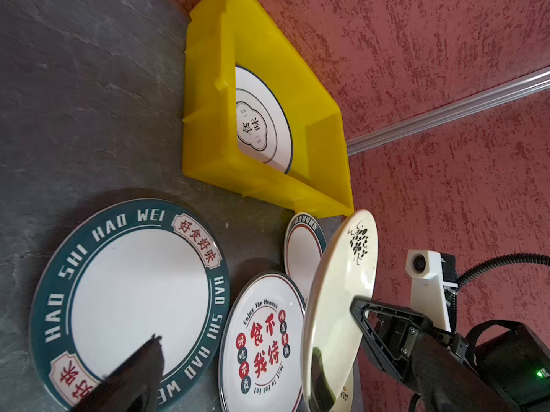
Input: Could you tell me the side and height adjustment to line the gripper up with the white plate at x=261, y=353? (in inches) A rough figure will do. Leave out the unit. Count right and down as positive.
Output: (-2, +10)
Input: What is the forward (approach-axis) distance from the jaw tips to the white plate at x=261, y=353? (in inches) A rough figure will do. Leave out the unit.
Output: 7
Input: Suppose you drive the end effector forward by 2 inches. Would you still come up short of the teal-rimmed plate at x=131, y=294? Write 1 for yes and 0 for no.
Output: 1
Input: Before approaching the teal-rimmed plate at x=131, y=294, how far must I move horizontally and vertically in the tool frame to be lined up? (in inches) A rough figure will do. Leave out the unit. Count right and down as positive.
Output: (-6, +4)
